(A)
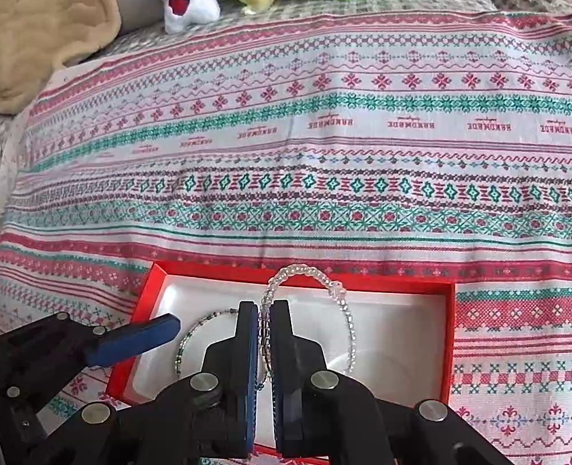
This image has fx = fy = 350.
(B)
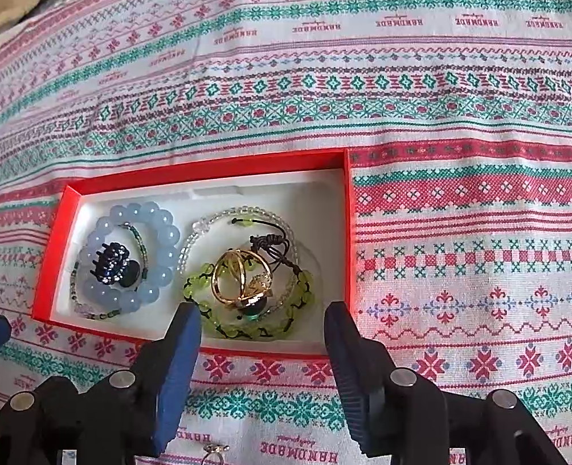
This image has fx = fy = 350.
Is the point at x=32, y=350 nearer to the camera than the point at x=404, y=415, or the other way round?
the point at x=404, y=415
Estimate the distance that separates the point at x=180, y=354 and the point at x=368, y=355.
51 mm
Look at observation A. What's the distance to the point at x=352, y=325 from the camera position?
176 mm
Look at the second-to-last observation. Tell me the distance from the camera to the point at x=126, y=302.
262 mm
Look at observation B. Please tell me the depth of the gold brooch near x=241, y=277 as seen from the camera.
154 mm
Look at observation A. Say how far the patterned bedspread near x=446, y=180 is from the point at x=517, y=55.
171 mm
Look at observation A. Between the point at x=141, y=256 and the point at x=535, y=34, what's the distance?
452 mm
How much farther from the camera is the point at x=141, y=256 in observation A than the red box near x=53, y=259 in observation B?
91 mm
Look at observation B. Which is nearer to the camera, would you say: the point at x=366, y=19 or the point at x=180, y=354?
the point at x=180, y=354
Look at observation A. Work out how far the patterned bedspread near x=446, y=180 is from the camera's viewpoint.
246 mm
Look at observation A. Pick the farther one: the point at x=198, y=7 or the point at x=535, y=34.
the point at x=198, y=7
